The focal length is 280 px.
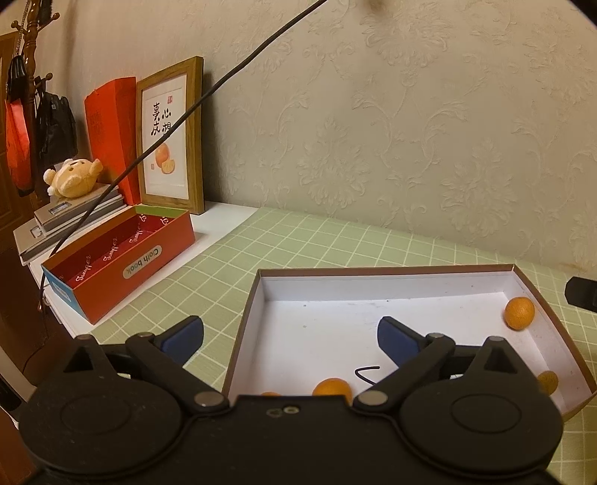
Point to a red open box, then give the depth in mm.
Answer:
(149, 257), 371 mm

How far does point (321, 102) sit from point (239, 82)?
0.182 metres

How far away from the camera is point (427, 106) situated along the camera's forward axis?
1.148 ft

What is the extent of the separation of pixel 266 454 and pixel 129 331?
1.009ft

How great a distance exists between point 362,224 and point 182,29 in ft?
1.994

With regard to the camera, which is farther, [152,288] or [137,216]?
[137,216]

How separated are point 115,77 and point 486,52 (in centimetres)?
98.0

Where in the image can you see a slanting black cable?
[219,83]

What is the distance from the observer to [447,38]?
274 millimetres

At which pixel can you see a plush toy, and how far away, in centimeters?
(73, 179), 56.2 centimeters

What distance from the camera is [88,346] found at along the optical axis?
7.3cm

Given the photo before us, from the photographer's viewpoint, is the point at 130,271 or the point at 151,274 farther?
the point at 151,274

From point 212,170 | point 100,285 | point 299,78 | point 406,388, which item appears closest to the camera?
point 406,388

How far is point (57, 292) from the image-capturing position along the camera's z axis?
323 mm

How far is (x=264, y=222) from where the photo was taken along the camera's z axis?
496 millimetres

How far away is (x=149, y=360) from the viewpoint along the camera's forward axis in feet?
0.241

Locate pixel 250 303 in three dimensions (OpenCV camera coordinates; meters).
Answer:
(-0.042, 0.050, 0.263)

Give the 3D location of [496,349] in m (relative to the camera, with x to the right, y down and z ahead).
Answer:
(0.072, 0.035, 0.075)

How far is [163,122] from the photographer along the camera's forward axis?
1.779 ft

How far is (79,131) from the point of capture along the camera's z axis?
879 mm

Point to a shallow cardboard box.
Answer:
[373, 271]
